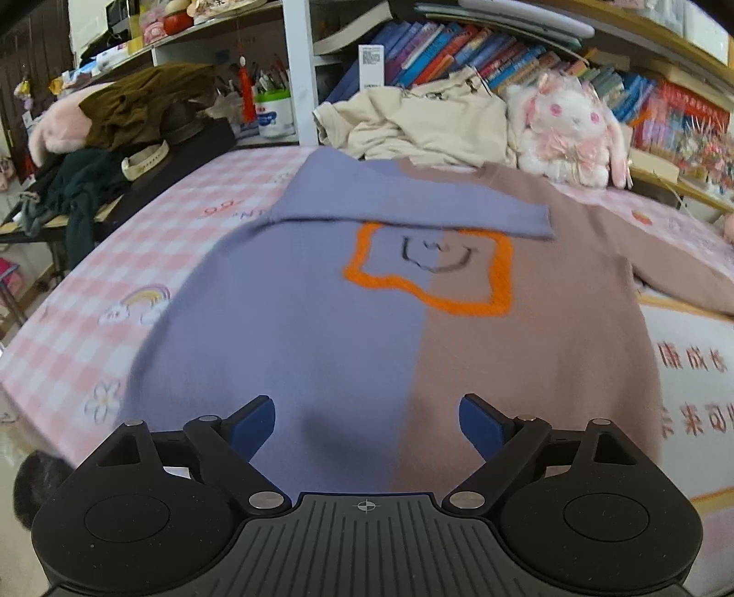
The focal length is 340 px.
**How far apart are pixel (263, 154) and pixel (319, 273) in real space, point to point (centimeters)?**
41.0 centimetres

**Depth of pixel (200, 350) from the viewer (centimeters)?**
21.6 centimetres

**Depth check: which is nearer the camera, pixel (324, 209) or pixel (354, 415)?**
Pixel (354, 415)

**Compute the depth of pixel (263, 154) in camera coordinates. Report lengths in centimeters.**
54.9 centimetres

